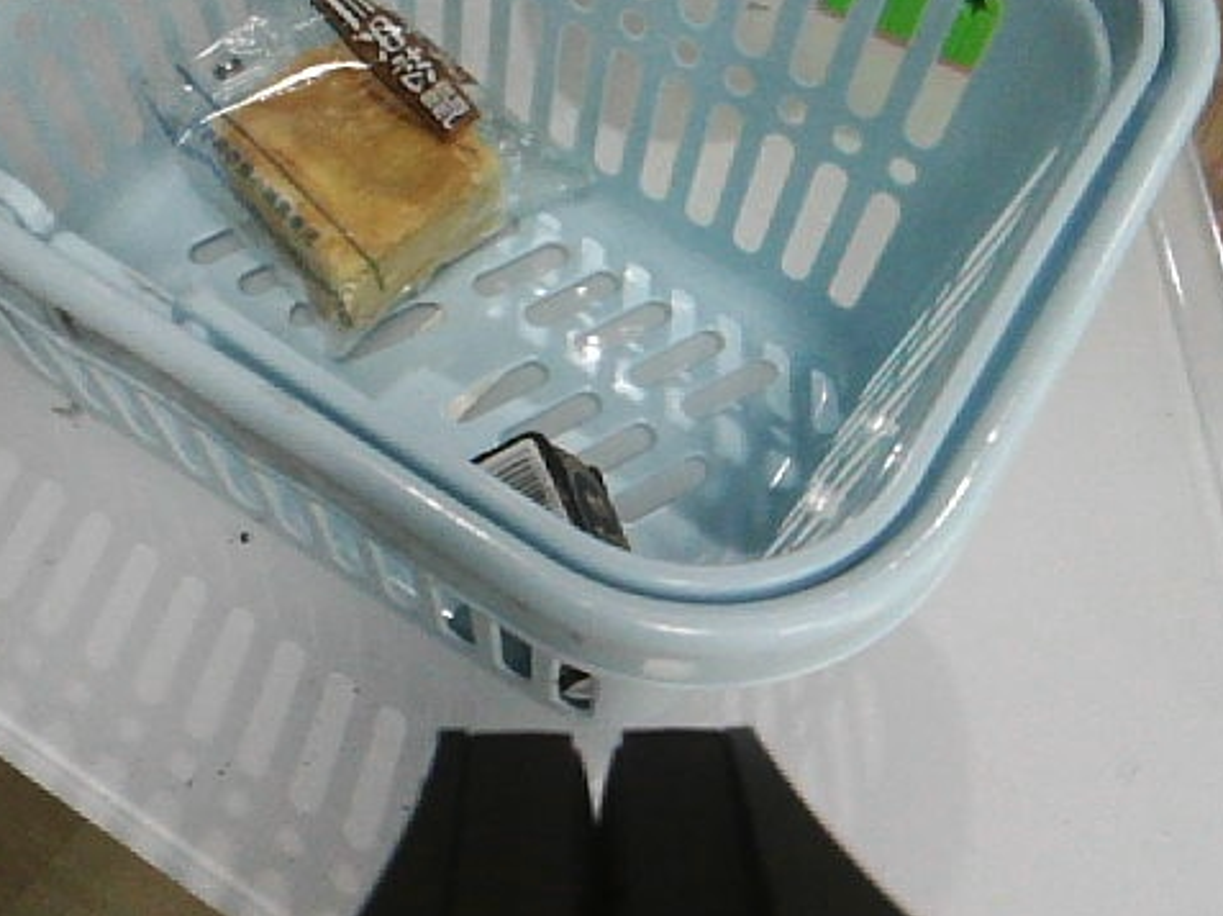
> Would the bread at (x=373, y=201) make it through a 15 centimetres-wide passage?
Yes.
